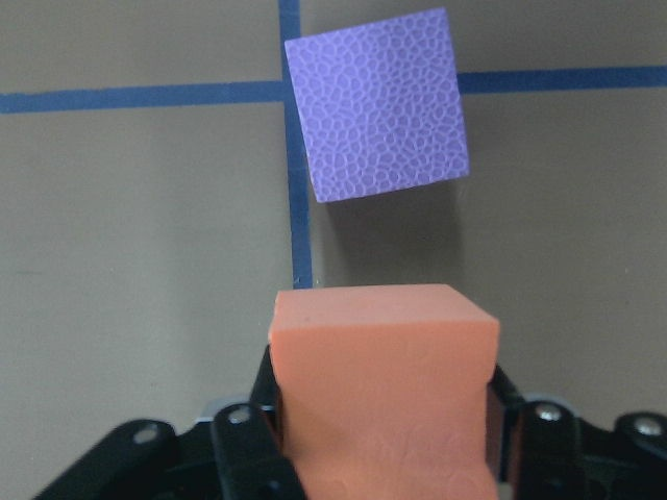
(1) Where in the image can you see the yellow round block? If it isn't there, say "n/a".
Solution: n/a
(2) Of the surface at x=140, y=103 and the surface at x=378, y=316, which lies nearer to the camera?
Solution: Depth-wise, of the surface at x=140, y=103 and the surface at x=378, y=316, the nearer is the surface at x=378, y=316.
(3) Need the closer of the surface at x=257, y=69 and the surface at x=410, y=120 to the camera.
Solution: Of the surface at x=257, y=69 and the surface at x=410, y=120, the lower depth value goes to the surface at x=410, y=120.
